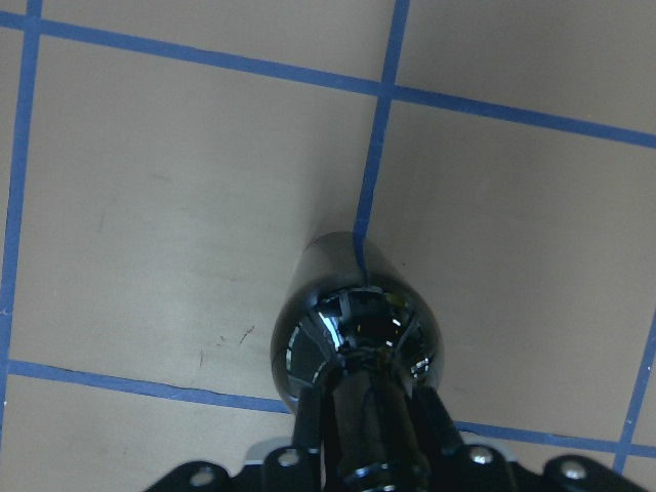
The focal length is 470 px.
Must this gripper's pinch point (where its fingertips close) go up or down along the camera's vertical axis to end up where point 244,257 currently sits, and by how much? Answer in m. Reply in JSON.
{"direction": "up", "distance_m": 0.049}

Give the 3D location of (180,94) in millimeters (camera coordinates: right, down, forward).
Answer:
(-104, -103, 325)

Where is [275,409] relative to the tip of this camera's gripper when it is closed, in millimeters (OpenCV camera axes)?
(-55, 66, 200)

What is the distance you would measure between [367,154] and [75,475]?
1.072 feet

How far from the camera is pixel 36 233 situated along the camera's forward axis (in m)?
0.333

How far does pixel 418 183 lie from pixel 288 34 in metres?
0.137

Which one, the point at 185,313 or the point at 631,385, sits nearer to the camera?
the point at 185,313

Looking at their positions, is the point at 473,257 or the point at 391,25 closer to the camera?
the point at 391,25

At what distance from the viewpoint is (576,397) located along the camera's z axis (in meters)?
0.374

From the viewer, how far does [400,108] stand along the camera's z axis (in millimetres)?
335

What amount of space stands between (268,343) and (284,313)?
0.165 m

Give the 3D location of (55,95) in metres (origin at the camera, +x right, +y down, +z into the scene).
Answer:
(-0.188, -0.101, 0.321)

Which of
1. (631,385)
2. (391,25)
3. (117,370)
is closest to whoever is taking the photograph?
(391,25)

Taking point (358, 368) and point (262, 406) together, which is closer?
point (358, 368)

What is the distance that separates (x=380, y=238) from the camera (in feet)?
1.138

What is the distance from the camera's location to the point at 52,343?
344 mm

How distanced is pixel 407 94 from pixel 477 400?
9.34 inches

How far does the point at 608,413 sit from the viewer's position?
14.85 inches

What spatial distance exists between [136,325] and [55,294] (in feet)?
0.199

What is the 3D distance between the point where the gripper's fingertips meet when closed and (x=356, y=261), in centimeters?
9.0

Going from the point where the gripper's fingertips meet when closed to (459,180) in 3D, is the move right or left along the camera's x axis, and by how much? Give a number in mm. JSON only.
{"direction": "right", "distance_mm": 81}

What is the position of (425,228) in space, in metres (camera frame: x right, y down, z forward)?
(0.069, -0.013, 0.348)

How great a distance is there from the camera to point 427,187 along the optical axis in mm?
344

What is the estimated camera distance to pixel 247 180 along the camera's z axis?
33.6 centimetres

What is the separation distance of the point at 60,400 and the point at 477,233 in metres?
0.332

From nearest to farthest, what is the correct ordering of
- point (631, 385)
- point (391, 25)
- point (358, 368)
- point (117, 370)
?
point (358, 368)
point (391, 25)
point (117, 370)
point (631, 385)

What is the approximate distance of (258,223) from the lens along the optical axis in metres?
0.340
